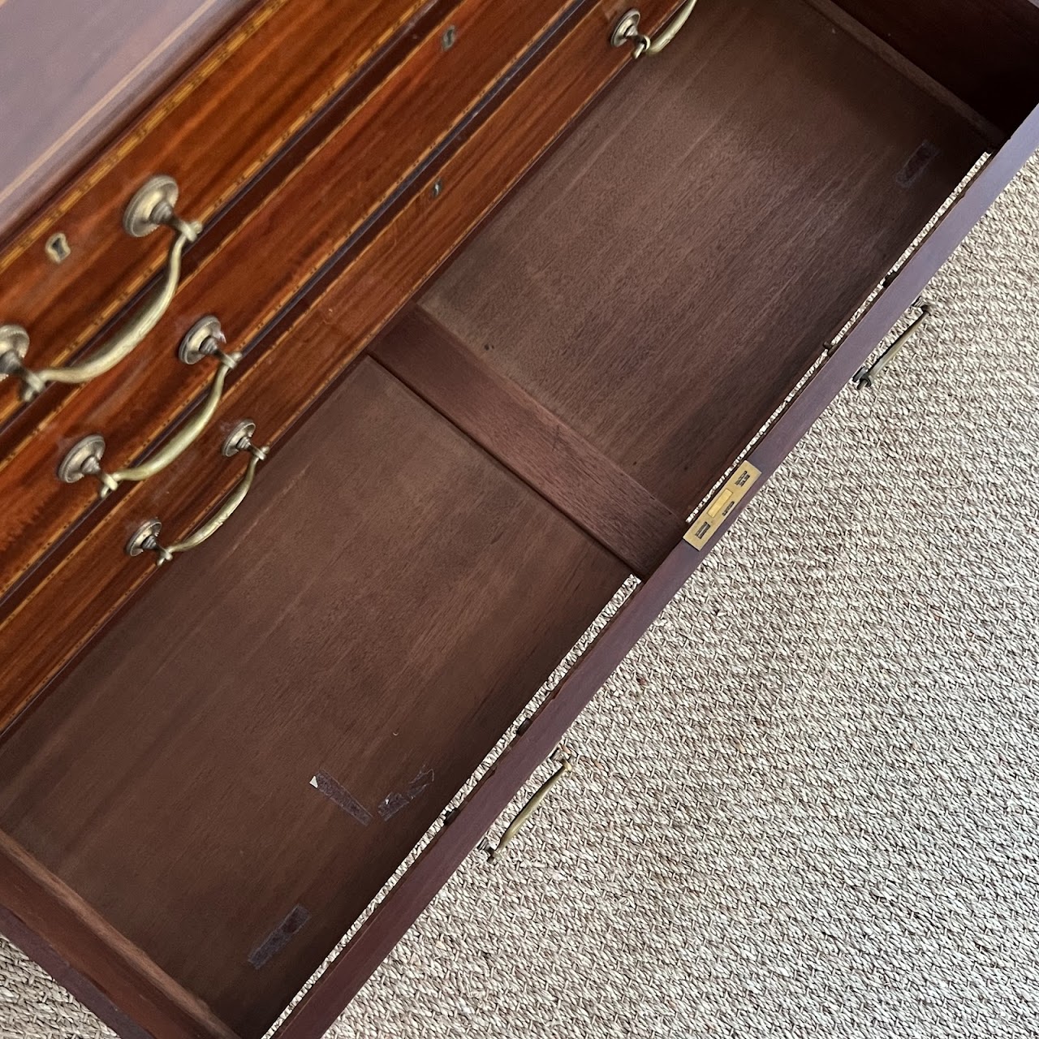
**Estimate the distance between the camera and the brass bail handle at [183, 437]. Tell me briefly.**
About 0.99m.

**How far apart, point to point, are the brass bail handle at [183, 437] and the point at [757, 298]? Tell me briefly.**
Best guess: 0.55m.

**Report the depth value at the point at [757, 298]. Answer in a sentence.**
The camera is 1.37m from the point at [757, 298].

